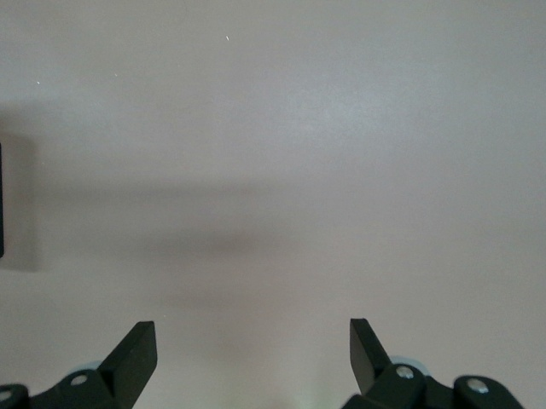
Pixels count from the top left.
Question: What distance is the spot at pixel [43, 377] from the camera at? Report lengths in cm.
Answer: 66.9 centimetres.

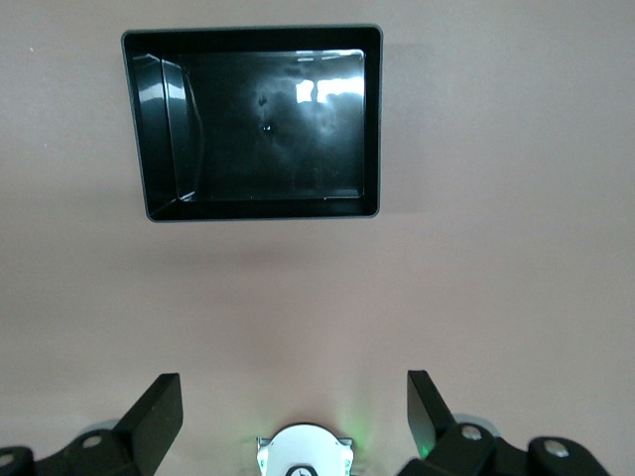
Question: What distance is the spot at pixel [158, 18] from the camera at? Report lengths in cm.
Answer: 55.7 centimetres.

